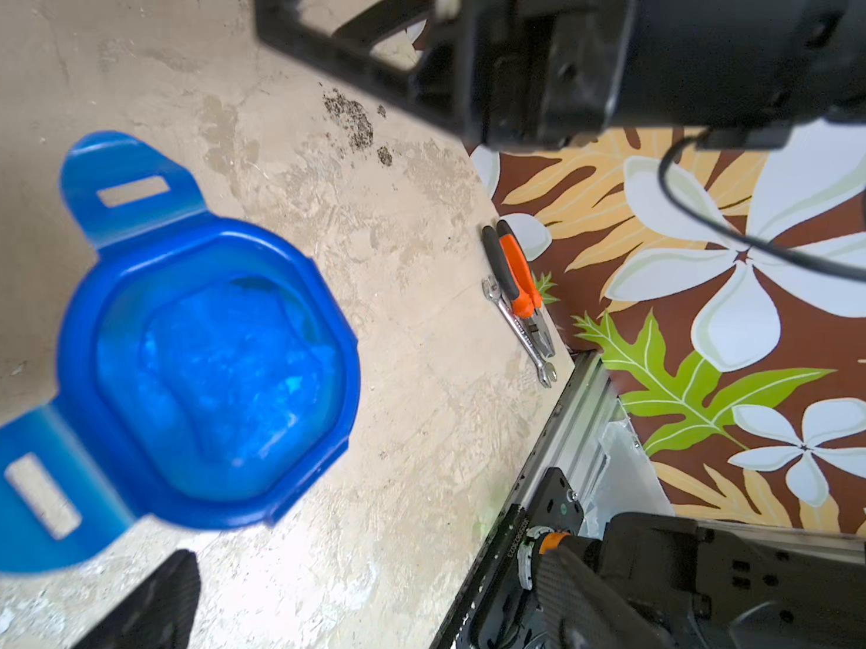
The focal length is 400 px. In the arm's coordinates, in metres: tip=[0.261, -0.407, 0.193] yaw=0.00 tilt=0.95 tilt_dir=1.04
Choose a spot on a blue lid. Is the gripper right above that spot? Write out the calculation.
Blue lid: pixel (196, 421)
Going straight down, the gripper lands at: (201, 521)
Offset right in the image ≈ -0.039 m
Offset up in the image ≈ 0.034 m
Image right, in the arm's axes = (cos(yaw), sin(yaw)) = (cos(0.00), sin(0.00)) = (1.000, 0.000)
Image up, in the arm's axes = (-sin(yaw), cos(yaw)) = (0.000, 1.000)
Move = offset right · image right + offset up · image up = -0.039 · (1.000, 0.000) + 0.034 · (0.000, 1.000) = (-0.039, 0.034) m
Target = tip + move = (0.261, -0.407) + (-0.039, 0.034) = (0.222, -0.373) m
Length of the move = √((-0.039)² + 0.034²) = 0.052 m
Lined up (within 0.02 m)? 0.052 ≥ 0.02, so no
